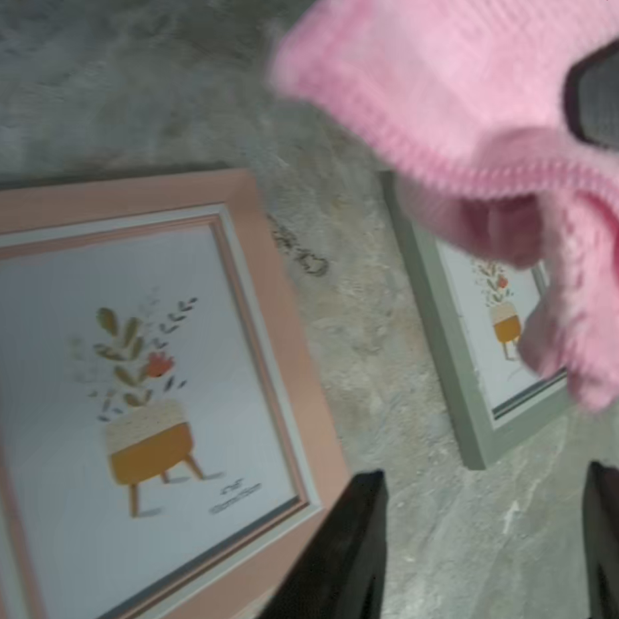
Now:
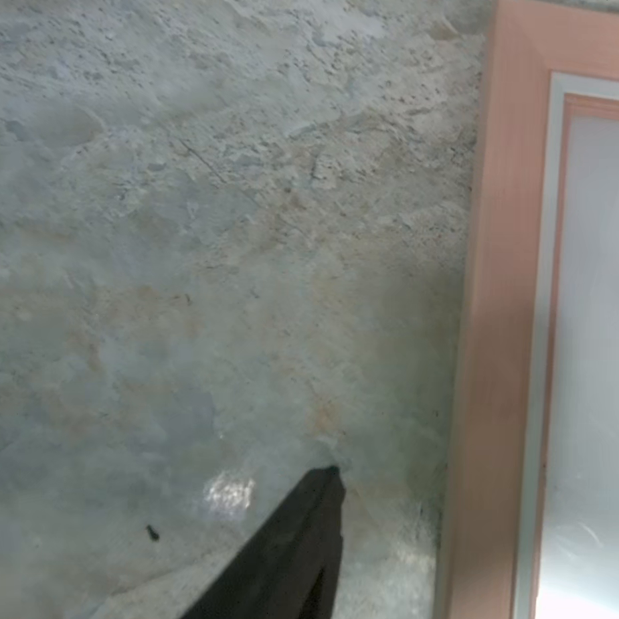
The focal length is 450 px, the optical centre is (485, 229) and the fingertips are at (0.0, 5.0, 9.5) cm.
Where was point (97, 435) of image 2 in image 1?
out of view
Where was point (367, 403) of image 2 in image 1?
out of view
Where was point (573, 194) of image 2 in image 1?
out of view
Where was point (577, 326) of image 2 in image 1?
[17, 404]
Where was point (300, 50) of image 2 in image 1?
out of view
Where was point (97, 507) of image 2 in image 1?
out of view
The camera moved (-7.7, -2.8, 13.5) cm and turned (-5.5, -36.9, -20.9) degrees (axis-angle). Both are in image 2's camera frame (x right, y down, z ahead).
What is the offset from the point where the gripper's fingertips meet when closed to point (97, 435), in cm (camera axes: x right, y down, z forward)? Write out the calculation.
Match in image 1: out of view, so can't triangulate
Depth ~ 12.0 cm
Right of the camera ~ -10.4 cm
Down from the camera ~ 5.2 cm
From the fingertips = (right, down, depth) - fingertips = (-10.4, 5.2, 12.0) - (0.0, 5.0, 9.5) = (-10.4, 0.2, 2.5) cm
Between the fingers? no
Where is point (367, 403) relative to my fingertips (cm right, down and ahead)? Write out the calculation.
Match in image 1: out of view, so can't triangulate
Depth ~ 12.8 cm
Right of the camera ~ -3.4 cm
Down from the camera ~ 4.6 cm
From the fingertips = (right, down, depth) - fingertips = (-3.4, 4.6, 12.8) - (0.0, 5.0, 9.5) = (-3.4, -0.4, 3.3) cm
Between the fingers? no
